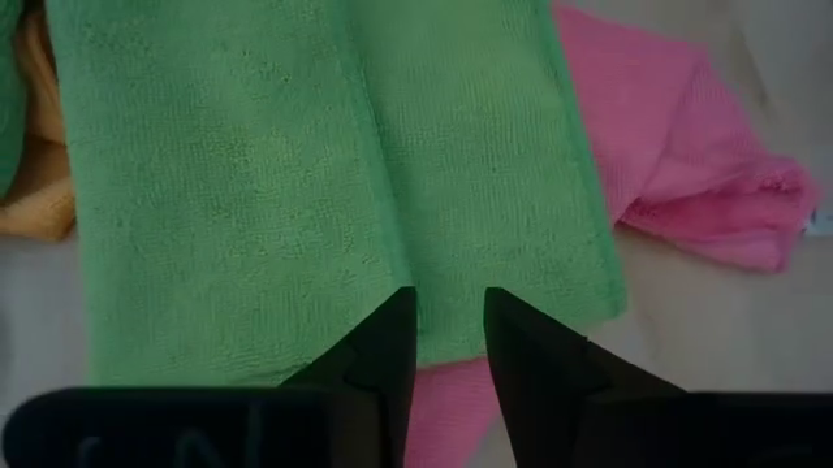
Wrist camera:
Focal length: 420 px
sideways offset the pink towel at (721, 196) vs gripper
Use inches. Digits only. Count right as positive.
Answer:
4.6
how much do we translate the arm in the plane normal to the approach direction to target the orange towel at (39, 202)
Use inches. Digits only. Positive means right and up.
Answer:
(-6.1, 0.6)
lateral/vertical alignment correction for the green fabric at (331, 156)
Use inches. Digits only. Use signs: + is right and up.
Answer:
(-1.7, 1.2)
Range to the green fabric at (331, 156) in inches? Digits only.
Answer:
6.0
